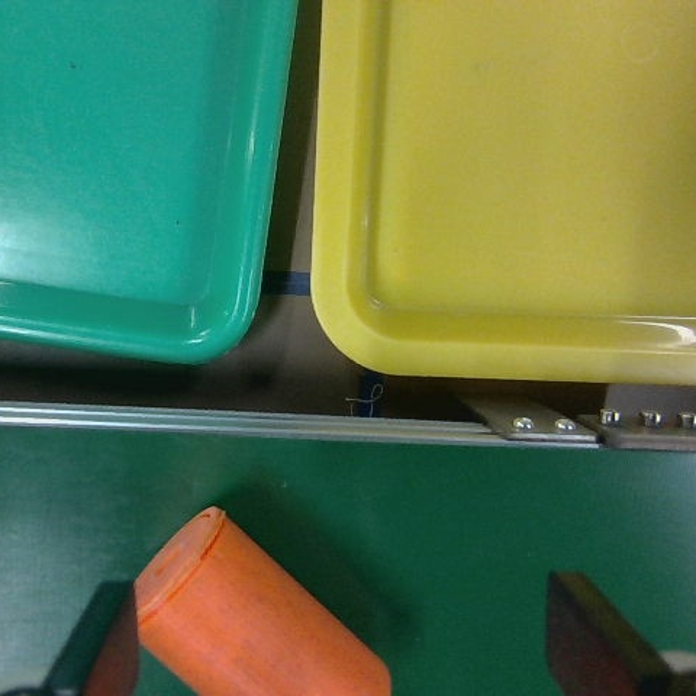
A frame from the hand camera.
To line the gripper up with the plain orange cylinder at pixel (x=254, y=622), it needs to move 2 cm to the left.
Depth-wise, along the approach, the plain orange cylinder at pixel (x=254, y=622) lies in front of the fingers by 3 cm.
